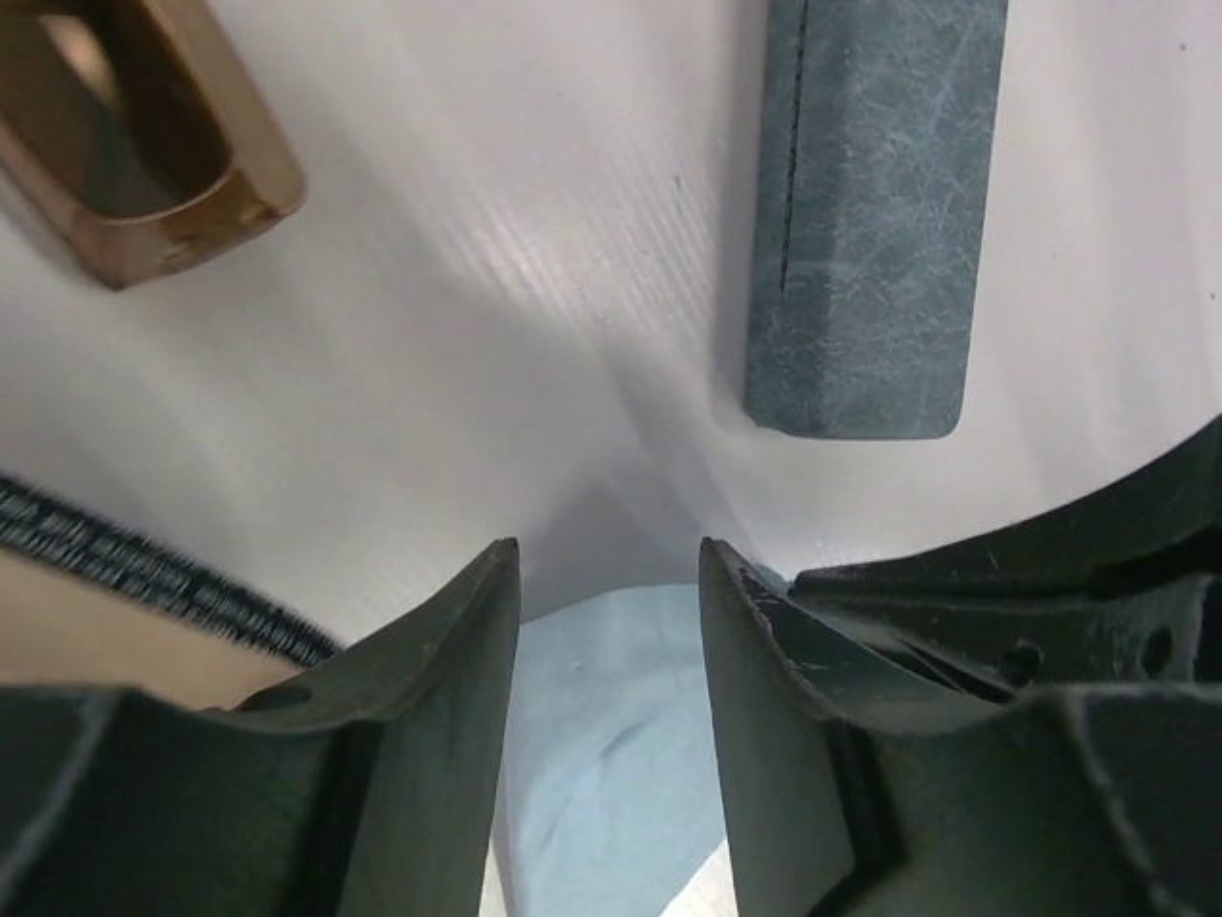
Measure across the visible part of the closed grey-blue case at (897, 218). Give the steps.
Real size ≈ 7.0 cm
Endpoints: (759, 210), (982, 224)
Size in pixels = √((982 − 759)² + (224 − 210)²) = 223 px
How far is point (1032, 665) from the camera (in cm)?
13.6
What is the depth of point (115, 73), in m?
0.132
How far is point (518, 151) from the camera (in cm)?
18.7
